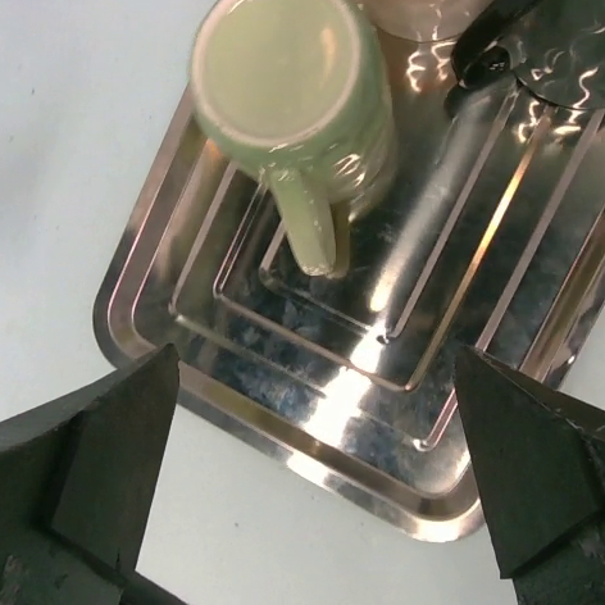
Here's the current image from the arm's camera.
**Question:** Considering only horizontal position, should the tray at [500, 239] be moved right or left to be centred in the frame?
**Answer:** left

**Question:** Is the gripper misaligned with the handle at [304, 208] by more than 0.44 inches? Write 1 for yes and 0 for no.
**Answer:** 1

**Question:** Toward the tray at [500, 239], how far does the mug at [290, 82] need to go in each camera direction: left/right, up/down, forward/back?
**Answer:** right: 4.3 inches, down: 2.1 inches, forward: 2.6 inches

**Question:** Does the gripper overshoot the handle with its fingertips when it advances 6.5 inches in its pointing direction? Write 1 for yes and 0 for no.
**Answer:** 1

